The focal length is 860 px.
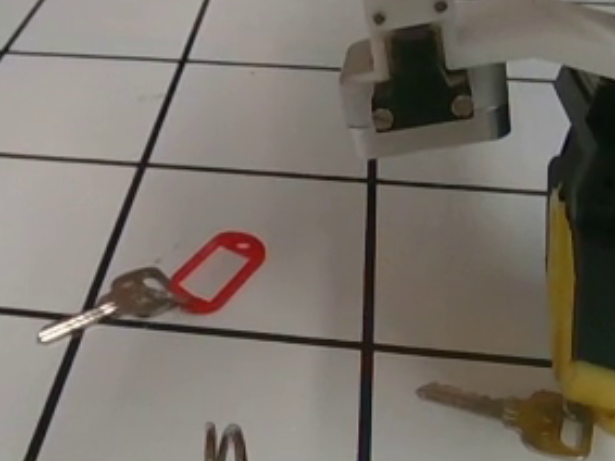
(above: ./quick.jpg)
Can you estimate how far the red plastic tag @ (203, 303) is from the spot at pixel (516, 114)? Approximately 19.9cm.
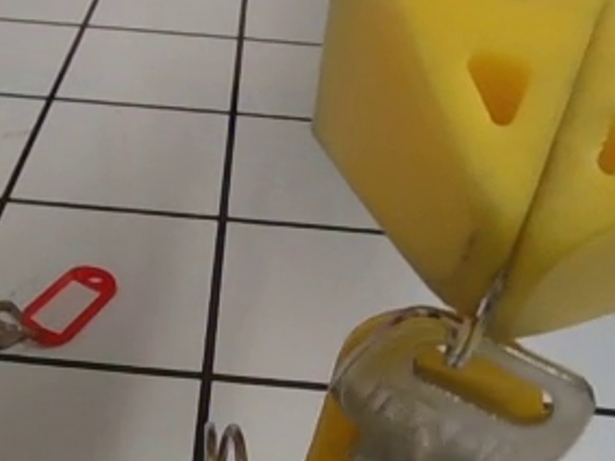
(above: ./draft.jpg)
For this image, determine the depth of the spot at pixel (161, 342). Approximately 31.9cm.
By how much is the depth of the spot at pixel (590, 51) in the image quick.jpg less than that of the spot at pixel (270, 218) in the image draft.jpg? 19.7cm.
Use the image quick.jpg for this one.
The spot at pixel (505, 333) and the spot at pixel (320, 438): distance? Approximately 8.1cm.
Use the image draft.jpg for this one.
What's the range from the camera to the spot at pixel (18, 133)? Approximately 43.0cm.
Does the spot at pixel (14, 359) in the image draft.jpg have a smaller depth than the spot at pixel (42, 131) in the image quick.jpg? Yes.
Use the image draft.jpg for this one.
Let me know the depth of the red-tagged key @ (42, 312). Approximately 32.3cm.
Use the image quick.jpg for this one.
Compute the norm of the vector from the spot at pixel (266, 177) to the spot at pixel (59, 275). Approximately 10.3cm.
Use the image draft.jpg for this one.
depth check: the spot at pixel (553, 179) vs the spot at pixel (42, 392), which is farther The spot at pixel (42, 392).
